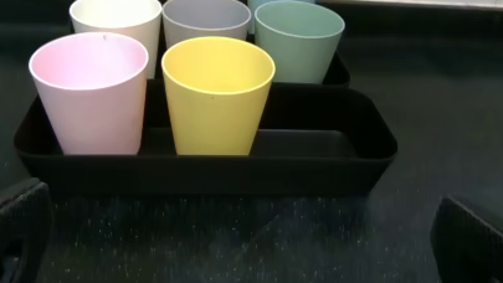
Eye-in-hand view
the pink cup at 87,67 lateral side - Left
the white cup at 114,11 from gripper fingertips - 0.293 metres
gap fingertips the yellow cup at 217,67 - 0.208 metres
